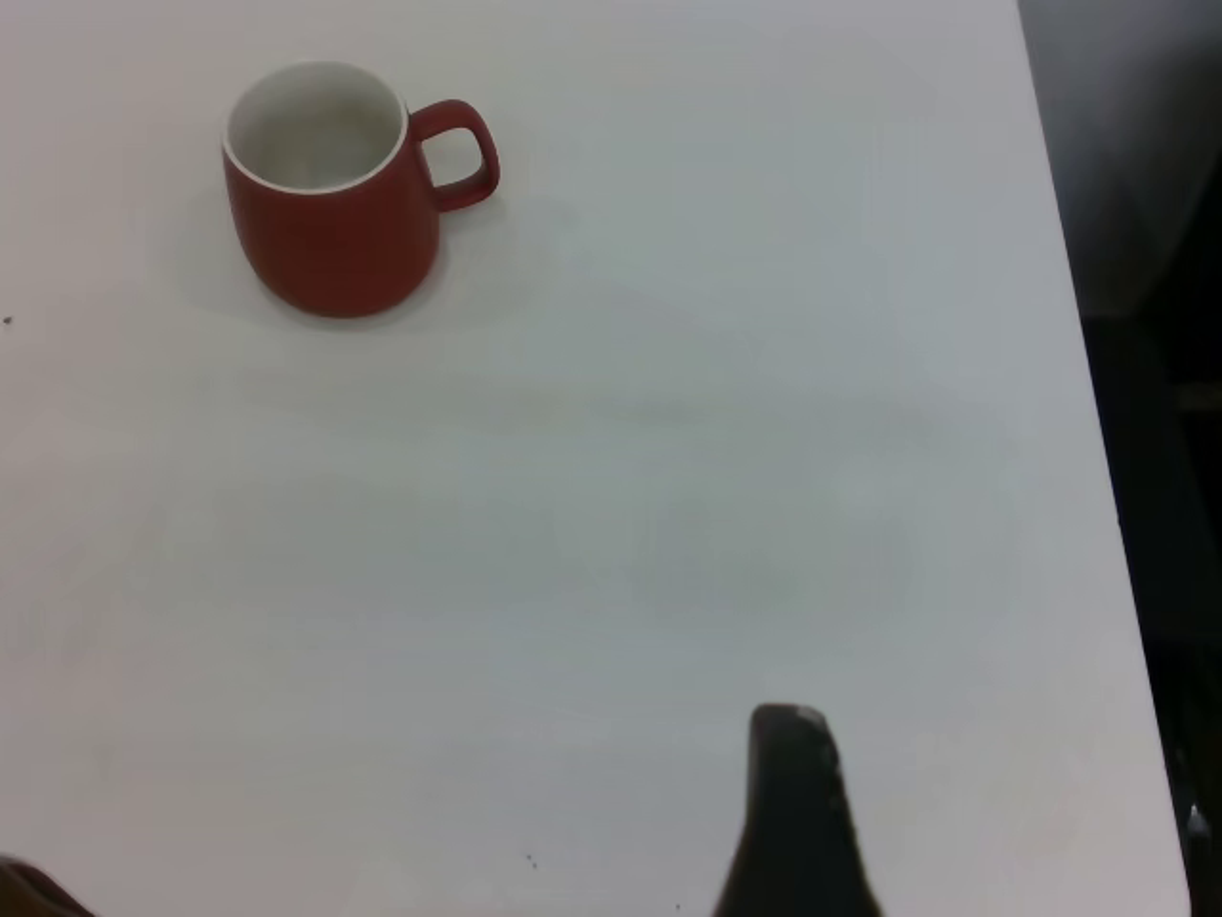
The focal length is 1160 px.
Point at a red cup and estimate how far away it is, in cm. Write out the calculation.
Location: (337, 201)
Opposite edges: (310, 312), (385, 83)
Size in pixels = √((385 − 310)² + (312 − 83)²) = 241 px
Real size ≈ 11.0 cm
Distance = focal length × real size / size in pixels = 1160 × 11.0 / 241 = 52.9 cm
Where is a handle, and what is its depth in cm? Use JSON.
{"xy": [443, 115], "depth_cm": 54.3}
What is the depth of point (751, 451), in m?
0.521
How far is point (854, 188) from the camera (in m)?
0.594
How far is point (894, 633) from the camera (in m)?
0.481
